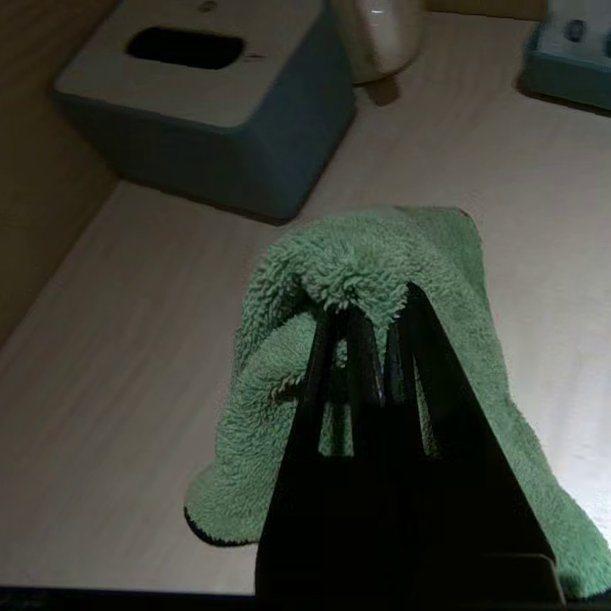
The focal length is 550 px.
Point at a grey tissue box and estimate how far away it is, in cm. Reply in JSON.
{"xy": [204, 94], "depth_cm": 31.3}
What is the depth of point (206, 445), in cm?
31.9
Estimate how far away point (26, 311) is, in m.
0.397
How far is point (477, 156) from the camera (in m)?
0.360
